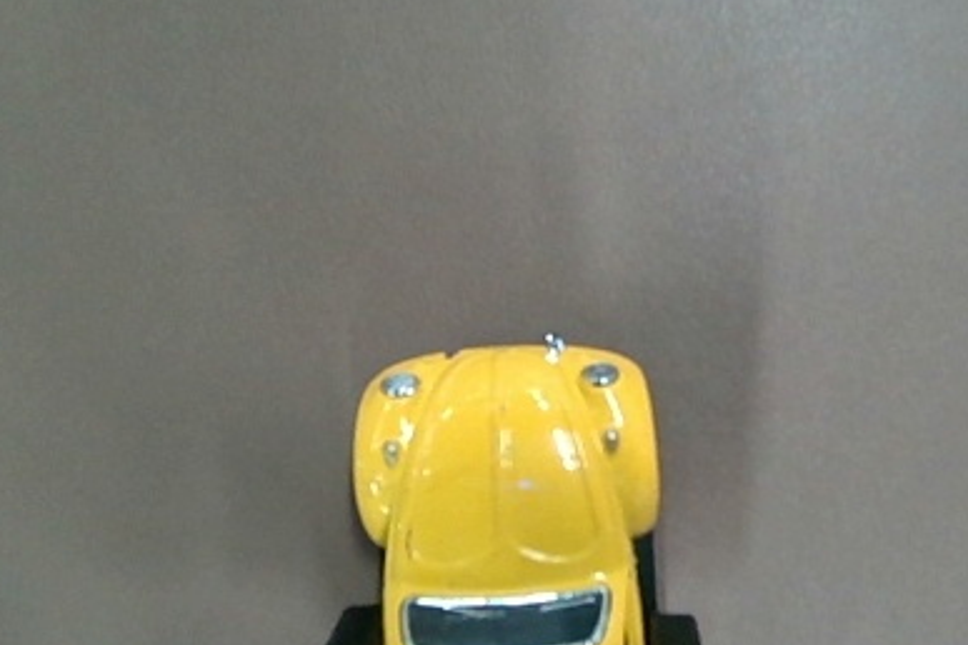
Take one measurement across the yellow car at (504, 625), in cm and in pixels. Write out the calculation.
Physical span ≈ 3.7 cm
Endpoints: (382, 628), (645, 622)
Span in pixels = √((645 − 382)² + (628 − 622)²) = 263 px
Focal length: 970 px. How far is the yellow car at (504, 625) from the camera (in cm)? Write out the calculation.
Depth = focal length × physical span ÷ span in pixels = 970 × 3.7 ÷ 263 = 13.6 cm
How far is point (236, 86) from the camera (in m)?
0.164
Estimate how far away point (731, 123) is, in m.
0.167
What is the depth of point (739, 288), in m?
0.168
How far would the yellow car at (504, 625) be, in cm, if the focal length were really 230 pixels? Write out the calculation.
Depth = focal length × physical span ÷ span in pixels = 230 × 3.7 ÷ 263 = 3.2 cm
